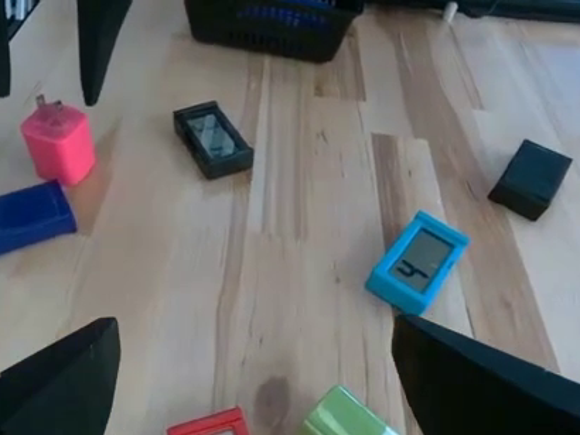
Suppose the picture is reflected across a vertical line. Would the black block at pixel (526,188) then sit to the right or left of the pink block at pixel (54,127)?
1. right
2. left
2. left
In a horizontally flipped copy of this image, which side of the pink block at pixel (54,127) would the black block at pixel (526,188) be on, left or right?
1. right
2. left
2. left
